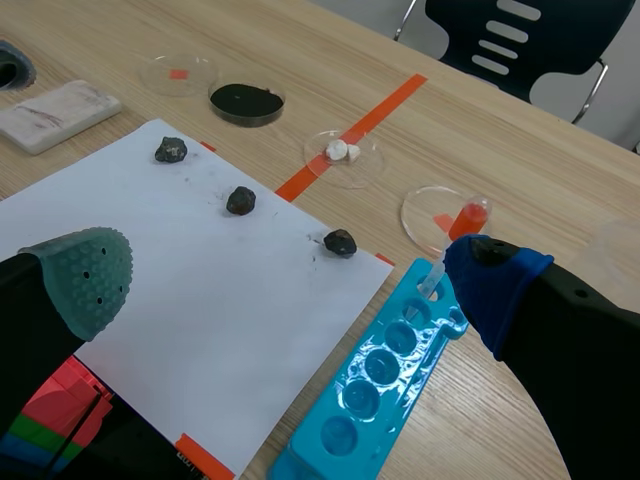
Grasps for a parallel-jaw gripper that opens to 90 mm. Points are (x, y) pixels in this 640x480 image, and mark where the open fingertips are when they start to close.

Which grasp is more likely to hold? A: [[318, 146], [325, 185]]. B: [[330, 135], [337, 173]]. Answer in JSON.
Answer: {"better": "B", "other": "slips"}

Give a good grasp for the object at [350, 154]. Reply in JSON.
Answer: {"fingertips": [[311, 143], [372, 167]]}

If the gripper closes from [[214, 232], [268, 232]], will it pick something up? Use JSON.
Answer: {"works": false, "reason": "misses"}

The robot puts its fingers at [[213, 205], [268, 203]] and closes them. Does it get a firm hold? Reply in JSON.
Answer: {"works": true}

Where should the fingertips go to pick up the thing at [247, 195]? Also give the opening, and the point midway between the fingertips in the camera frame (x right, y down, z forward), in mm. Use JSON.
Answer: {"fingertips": [[214, 204], [266, 204]], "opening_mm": 46, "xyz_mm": [-78, -31, 357]}

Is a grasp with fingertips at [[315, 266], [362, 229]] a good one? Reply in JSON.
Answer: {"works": true}

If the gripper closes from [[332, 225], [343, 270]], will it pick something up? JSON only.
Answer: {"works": true}

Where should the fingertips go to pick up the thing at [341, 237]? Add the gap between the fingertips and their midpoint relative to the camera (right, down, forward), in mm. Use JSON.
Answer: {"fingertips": [[324, 258], [354, 235]], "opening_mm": 39, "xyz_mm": [12, 8, 344]}

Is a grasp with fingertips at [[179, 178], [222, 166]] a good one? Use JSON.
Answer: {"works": false, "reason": "misses"}

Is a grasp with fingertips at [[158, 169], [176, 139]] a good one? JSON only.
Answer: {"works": true}

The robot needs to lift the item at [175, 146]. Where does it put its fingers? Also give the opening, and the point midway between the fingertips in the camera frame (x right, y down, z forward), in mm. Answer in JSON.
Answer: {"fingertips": [[147, 153], [196, 155]], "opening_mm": 45, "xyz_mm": [-150, -81, 380]}

